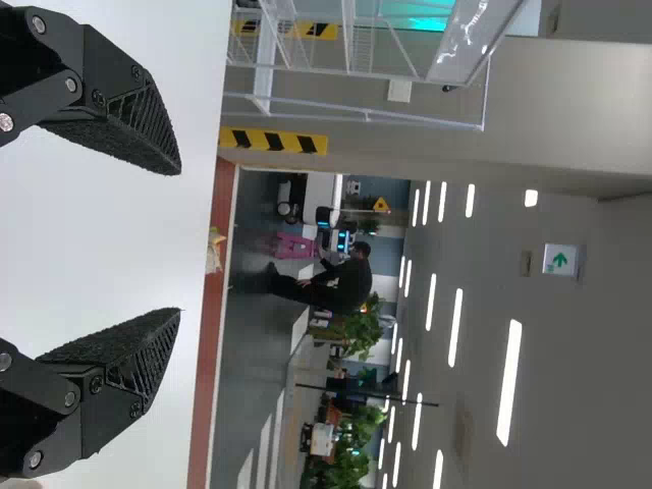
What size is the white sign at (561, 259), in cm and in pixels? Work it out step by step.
Physical size ~ 23.6 cm
Opposite edges: (544, 258), (576, 261)
Size in pixels = sqrt((576 - 544)**2 + (261 - 258)**2) = 32 px
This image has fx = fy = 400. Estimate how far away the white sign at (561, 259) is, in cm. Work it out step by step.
Distance from the camera = focal length * physical size / size in pixels = 400 * 23.6 / 32 = 295.0 cm
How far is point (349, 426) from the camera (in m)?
11.42
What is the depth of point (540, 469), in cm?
333.8
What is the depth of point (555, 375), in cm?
323.4
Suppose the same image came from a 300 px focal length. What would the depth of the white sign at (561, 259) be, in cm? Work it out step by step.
Distance from the camera = focal length * physical size / size in pixels = 300 * 23.6 / 32 = 221.2 cm
